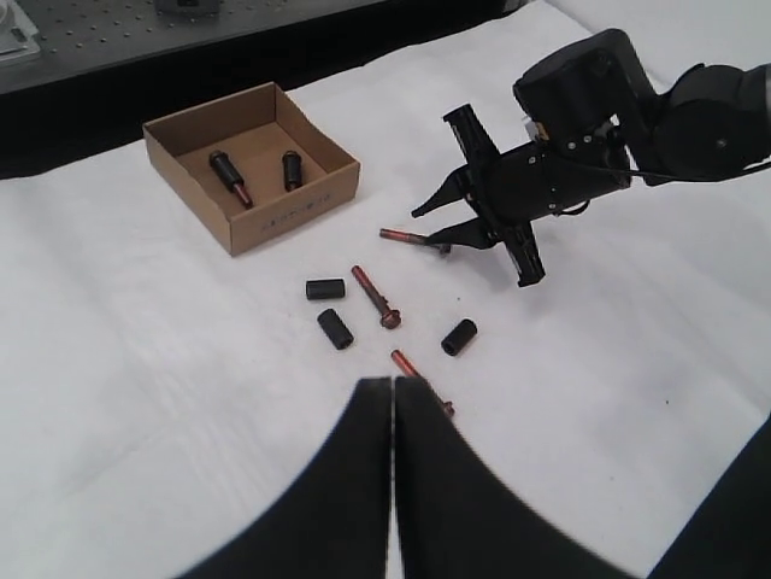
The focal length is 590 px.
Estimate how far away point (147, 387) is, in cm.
45.3
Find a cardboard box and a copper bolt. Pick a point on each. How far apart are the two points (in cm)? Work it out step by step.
Cardboard box: at (255, 126), depth ≈ 64.1 cm
Copper bolt: at (398, 356), depth ≈ 50.0 cm
Offset across the image ≈ 27.1 cm
Depth offset = 64.1 - 50.0 = 14.1 cm
Total distance = √(offset across the image² + depth offset²) = √(27.1² + 14.1²) = 30.5 cm
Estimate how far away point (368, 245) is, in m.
0.576
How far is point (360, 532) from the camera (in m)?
0.067
